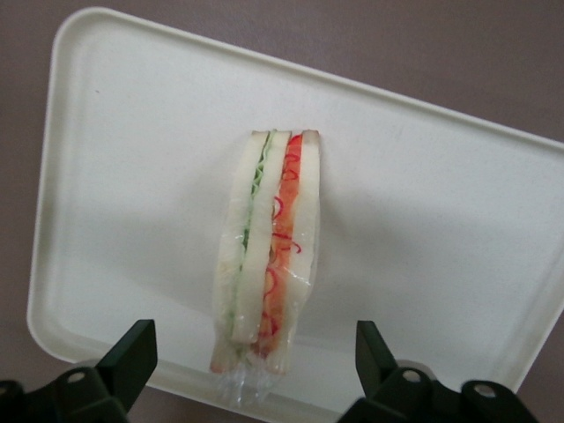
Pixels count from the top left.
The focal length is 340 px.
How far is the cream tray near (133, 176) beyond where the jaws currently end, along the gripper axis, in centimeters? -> 9.7
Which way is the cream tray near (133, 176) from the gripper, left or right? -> left
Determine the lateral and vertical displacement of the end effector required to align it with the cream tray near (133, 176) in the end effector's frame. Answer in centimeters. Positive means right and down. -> -9.7, -6.6
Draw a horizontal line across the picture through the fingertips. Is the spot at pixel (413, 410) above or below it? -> below
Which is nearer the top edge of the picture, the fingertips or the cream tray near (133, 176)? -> the cream tray near (133, 176)
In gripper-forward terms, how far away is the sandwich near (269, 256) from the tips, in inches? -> 0.7
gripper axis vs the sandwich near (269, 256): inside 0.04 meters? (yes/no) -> yes
